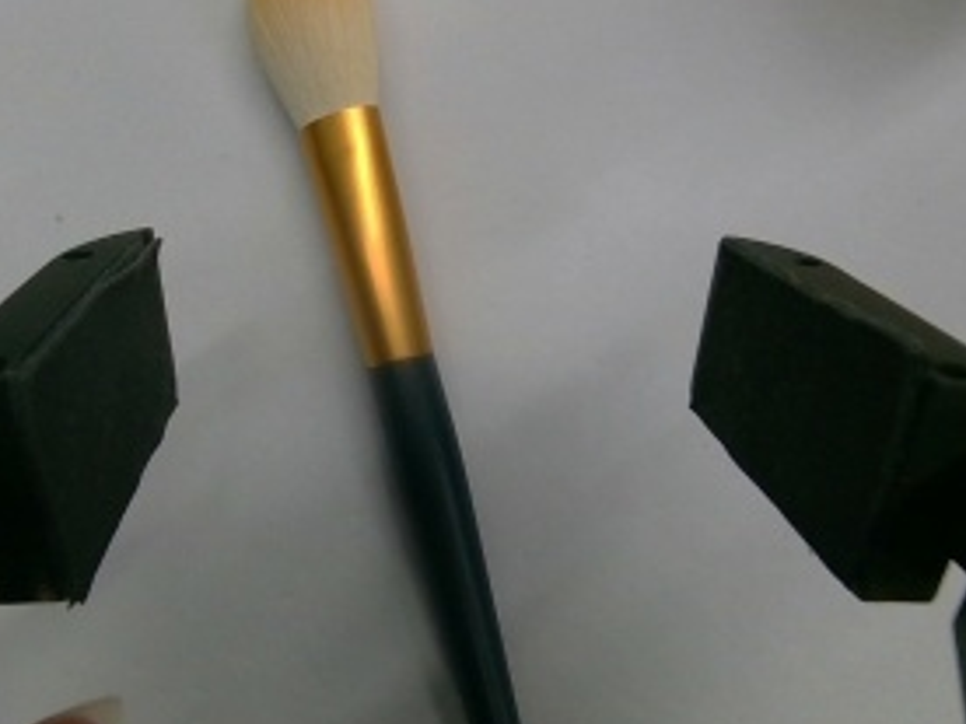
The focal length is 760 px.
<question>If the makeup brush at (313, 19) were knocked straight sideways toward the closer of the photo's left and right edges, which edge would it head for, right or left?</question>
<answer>left</answer>
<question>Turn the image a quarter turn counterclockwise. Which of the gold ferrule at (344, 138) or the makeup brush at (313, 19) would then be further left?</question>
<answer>the makeup brush</answer>
